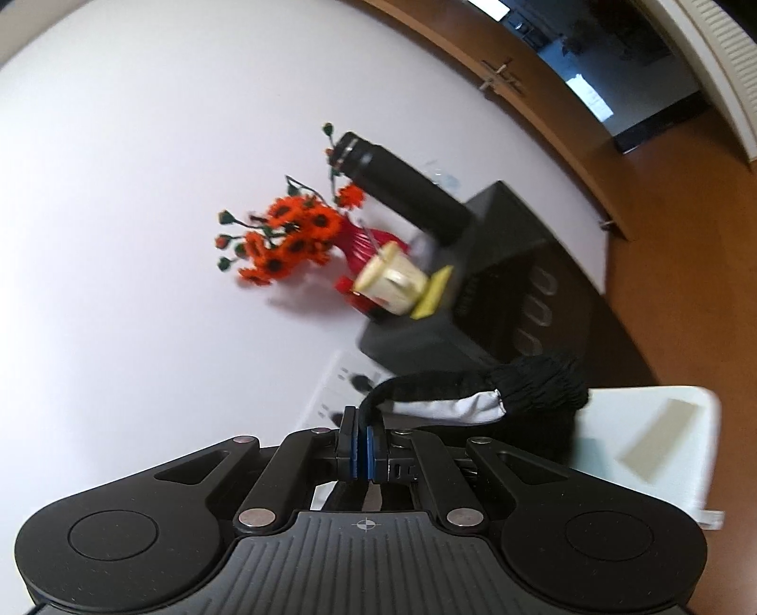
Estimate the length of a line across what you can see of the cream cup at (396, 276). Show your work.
Physical span ≈ 8.2 cm
Edge pixels: (375, 303), (410, 261)
Apparent span = √((410 − 375)² + (303 − 261)²) = 55 px
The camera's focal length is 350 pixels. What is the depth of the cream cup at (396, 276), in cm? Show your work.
Depth = focal length × physical span ÷ apparent span = 350 × 8.2 ÷ 55 = 52.2 cm
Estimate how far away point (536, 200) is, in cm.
100.6
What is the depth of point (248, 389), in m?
0.632
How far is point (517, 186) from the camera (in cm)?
97.4
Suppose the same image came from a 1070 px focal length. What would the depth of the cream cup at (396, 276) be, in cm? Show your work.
Depth = focal length × physical span ÷ apparent span = 1070 × 8.2 ÷ 55 = 159.5 cm
